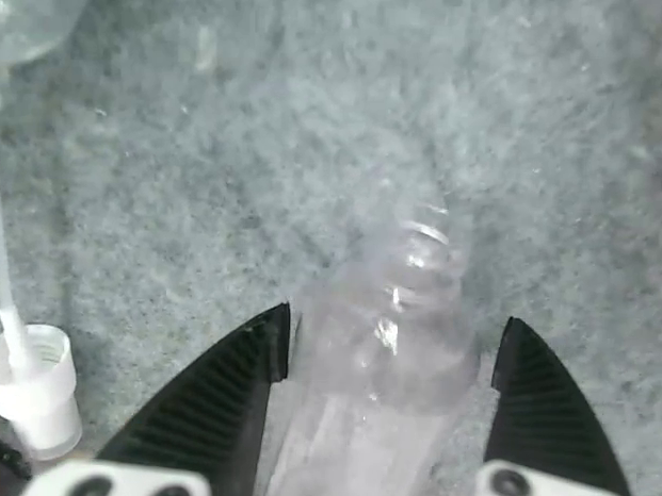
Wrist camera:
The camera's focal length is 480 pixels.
**How far is the uncapped bottle near [399, 310] from me, looking through this camera (millimetres)?**
129

**How far does the spot at [377, 193] lie from the point of view of this shot (millimetres)?**
122

**How much is the distance from the spot at [417, 53] to the uncapped bottle near [399, 310] (millimetres)?**
64

**Is the spot at [339, 261] or is the spot at [417, 53] the farther one from the camera?**
spot at [339, 261]

**For this image, determine the depth of the spot at [11, 358]. (in millimetres)**
139

**Let me know the depth of the spot at [319, 270]. (in millimetres)**
133

